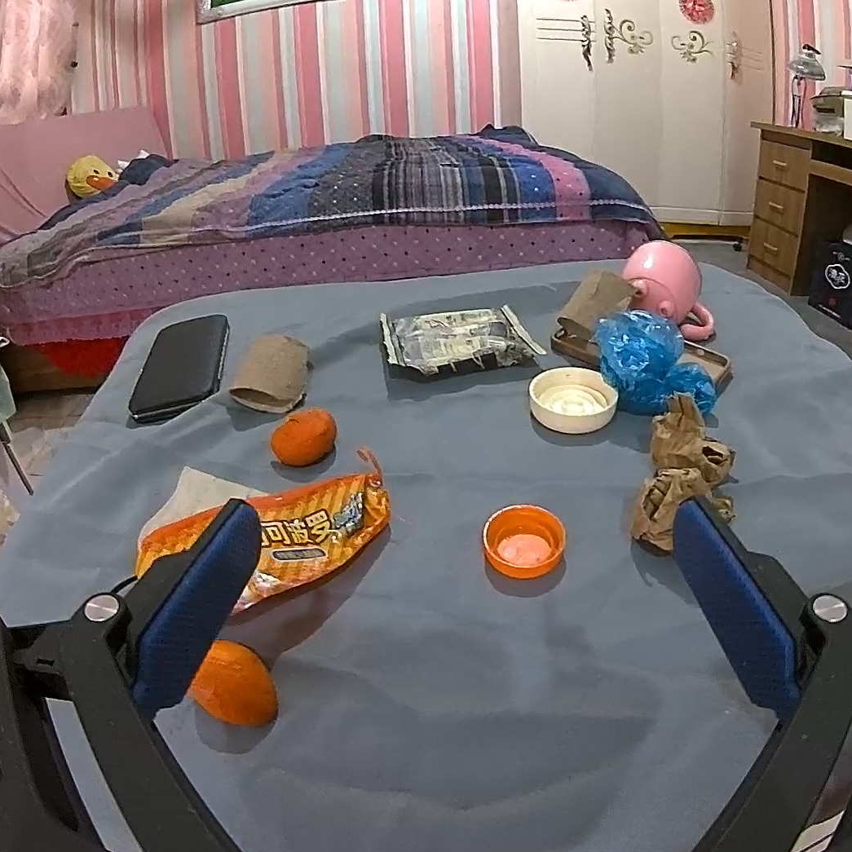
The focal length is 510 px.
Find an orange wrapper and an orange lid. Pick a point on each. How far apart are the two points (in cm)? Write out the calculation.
Orange wrapper: pixel (300, 536), depth ≈ 23.8 cm
Orange lid: pixel (522, 538), depth ≈ 24.6 cm
Difference in the image plane ≈ 11.3 cm
Depth difference = 24.6 − 23.8 = 0.8 cm
Total distance = √(difference in the image plane² + depth difference²) = √(11.3² + 0.8²) = 11.3 cm
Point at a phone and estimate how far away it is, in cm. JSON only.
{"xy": [178, 365], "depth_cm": 39.1}
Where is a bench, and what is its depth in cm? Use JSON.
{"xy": [464, 699], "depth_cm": 17.0}
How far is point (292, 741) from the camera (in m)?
0.15
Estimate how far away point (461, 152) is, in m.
1.55
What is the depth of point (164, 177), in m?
2.14
